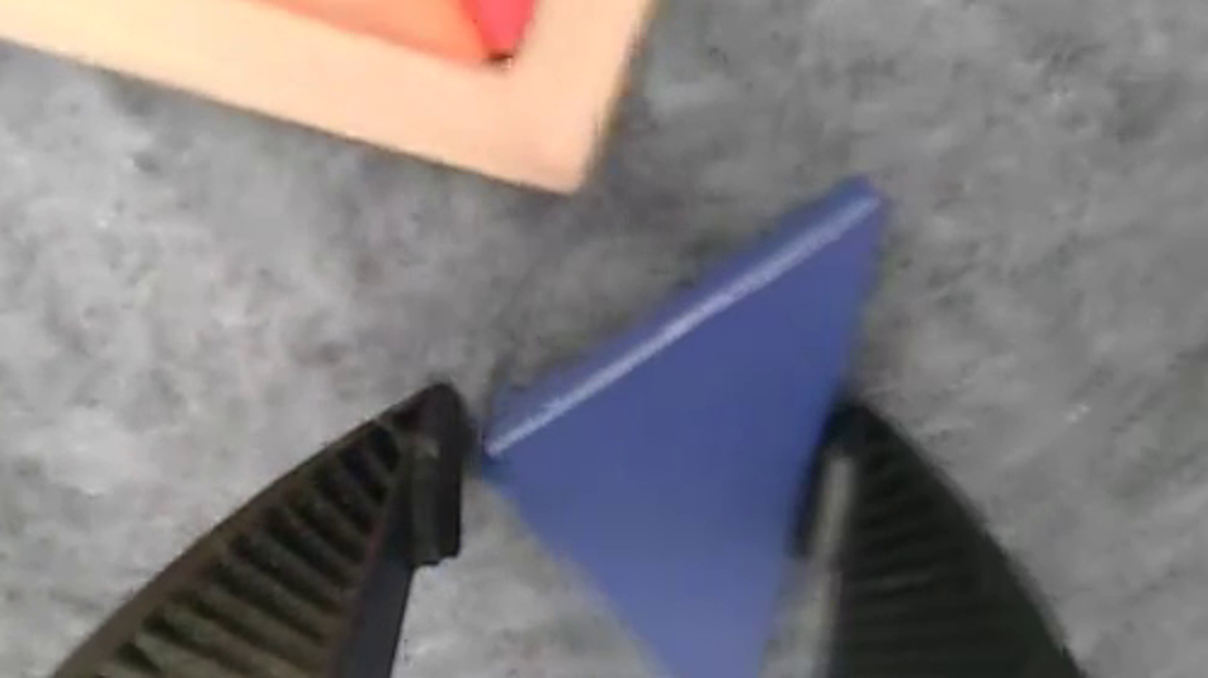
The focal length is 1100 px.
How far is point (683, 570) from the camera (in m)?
0.12
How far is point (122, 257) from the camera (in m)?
0.12
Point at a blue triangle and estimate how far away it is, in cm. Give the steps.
Pixel: (652, 458)
Edges: (537, 381), (810, 456)
Size in pixels = sqrt((810 - 537)^2 + (456 - 381)^2) = 283 px
Physical size: about 2.9 cm
Depth = focal length * physical size / size in pixels = 1100 * 2.9 / 283 = 11.3 cm
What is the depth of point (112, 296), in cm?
11.7
